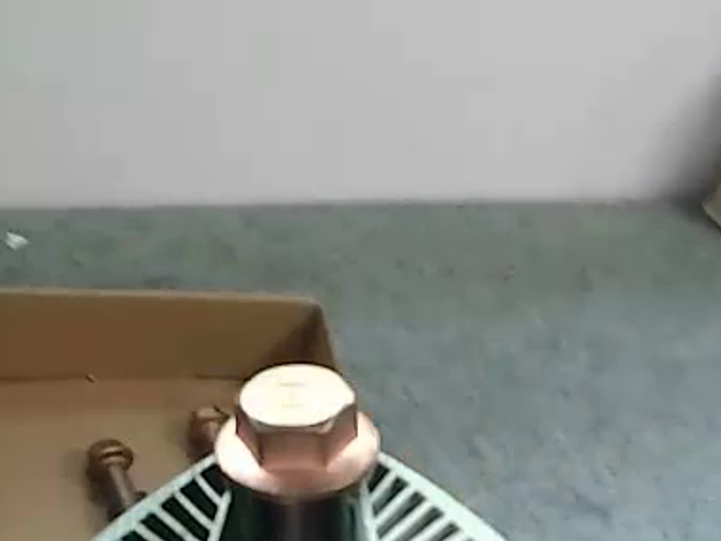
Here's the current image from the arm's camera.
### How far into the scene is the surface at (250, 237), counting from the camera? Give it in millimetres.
533

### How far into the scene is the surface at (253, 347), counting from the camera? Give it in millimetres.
400

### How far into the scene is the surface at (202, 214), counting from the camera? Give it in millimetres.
541

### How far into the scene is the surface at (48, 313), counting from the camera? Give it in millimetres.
360

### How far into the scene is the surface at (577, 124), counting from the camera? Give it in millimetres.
594

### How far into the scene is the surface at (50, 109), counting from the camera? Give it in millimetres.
455

